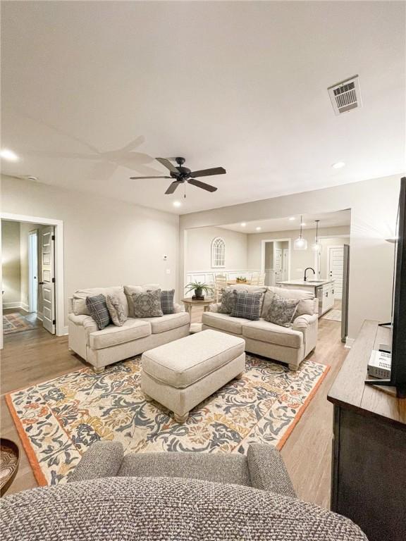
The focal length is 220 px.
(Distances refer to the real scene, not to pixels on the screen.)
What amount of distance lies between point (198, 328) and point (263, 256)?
633 centimetres

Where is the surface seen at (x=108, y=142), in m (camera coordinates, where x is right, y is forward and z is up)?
(-1.09, 2.58, 1.48)

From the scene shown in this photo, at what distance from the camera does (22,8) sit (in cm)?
125

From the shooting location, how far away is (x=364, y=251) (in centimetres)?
360

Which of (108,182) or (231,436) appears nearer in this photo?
(231,436)

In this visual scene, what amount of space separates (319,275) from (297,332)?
20.8ft

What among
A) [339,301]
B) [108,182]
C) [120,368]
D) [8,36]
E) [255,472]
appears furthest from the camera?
[339,301]

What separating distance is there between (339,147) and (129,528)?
3.43 m

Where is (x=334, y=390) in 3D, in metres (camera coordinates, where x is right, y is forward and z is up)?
(0.60, 1.02, -0.55)

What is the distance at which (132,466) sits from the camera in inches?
39.5

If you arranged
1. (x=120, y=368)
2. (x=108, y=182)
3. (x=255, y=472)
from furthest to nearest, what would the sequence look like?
(x=108, y=182) > (x=120, y=368) > (x=255, y=472)

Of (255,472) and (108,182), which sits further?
(108,182)

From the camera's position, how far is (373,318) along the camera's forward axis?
11.7 feet

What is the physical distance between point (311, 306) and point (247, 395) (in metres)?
1.69

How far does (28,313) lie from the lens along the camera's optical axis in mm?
6012

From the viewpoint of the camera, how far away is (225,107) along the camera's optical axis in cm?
201

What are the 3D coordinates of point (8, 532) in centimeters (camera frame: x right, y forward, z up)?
(-27, 31, -37)

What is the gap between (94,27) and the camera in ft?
4.39

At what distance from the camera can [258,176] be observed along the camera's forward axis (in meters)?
3.56

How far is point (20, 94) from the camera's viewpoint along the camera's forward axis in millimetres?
1861

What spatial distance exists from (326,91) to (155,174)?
2.44 m

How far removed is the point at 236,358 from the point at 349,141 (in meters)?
2.76

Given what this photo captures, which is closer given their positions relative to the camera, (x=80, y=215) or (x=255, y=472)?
(x=255, y=472)
